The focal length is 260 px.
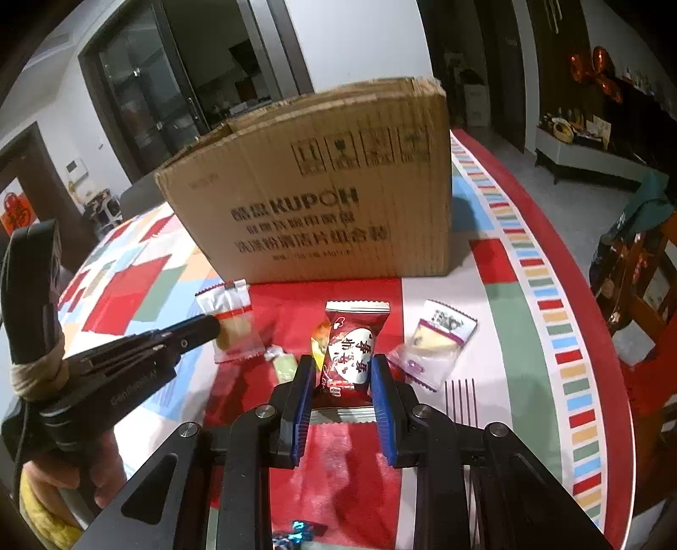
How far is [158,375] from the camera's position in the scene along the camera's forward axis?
0.326 feet

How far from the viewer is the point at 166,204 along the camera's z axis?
662mm

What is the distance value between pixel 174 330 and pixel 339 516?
158mm

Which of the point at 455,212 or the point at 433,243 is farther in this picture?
the point at 455,212

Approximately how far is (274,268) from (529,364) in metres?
0.229

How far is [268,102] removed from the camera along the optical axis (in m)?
2.515

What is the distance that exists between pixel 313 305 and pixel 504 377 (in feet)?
0.544

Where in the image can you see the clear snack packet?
(231, 317)

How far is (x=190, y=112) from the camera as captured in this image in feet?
3.732

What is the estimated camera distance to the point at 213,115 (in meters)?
2.764

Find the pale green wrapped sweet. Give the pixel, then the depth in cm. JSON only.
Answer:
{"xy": [286, 366], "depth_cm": 17.9}

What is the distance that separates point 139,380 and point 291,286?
17.6cm

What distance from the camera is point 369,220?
0.179 m

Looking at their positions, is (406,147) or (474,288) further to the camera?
(474,288)

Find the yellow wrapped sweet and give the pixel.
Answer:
(319,340)

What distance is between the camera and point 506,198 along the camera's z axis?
266 mm

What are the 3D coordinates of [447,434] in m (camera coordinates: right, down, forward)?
(0.031, 0.043, 0.065)

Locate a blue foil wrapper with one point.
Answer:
(295, 533)

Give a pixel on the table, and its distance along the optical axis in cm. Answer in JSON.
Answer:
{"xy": [508, 329], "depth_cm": 16.7}

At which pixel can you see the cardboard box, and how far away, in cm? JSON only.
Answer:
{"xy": [322, 191], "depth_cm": 16.5}

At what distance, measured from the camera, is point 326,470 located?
0.447 ft

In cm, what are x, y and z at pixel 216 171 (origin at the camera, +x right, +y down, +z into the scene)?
(-9.1, -8.7, 15.8)

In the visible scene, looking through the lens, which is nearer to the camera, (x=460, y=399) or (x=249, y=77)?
(x=460, y=399)
